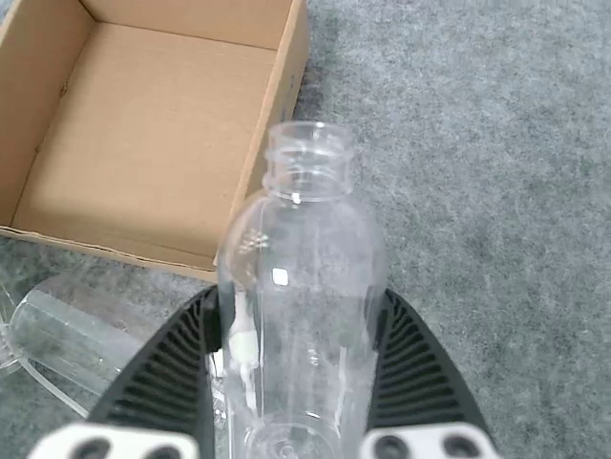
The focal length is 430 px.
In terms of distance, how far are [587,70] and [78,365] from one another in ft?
1.087

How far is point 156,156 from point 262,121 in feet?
0.335

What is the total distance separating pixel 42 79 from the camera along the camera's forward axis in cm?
26.2

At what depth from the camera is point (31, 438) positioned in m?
0.235

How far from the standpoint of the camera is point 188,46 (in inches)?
11.16

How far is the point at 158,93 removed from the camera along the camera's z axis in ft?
0.913

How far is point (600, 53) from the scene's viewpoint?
9.79 inches

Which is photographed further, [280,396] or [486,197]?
[486,197]

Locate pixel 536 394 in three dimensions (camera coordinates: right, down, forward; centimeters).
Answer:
(11.6, 8.2, 21.5)

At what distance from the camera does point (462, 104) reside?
250 millimetres

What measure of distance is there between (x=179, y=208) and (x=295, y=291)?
157mm

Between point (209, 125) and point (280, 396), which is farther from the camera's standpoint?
point (209, 125)

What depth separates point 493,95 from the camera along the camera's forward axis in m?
0.249

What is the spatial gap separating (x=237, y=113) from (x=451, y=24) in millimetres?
141

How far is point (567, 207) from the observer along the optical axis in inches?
9.15

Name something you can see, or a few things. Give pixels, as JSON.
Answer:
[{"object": "uncapped clear bottle", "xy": [301, 258]}]

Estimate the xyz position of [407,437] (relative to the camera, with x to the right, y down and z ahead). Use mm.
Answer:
(18, 37, 76)
